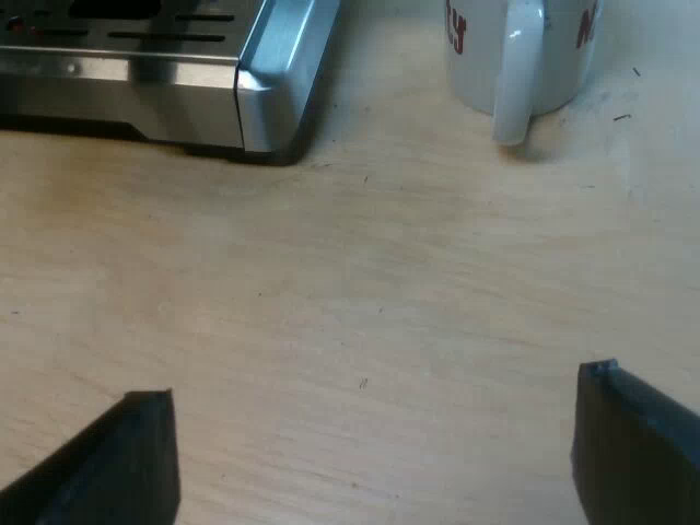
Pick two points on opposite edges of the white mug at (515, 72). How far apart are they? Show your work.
Physical span ≈ 7.2 cm
Opposite edges: (448, 72), (586, 72)
Span in the image = 586 - 448 = 138 px
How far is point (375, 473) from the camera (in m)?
0.276
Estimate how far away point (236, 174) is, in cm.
37.1
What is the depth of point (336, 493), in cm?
27.3
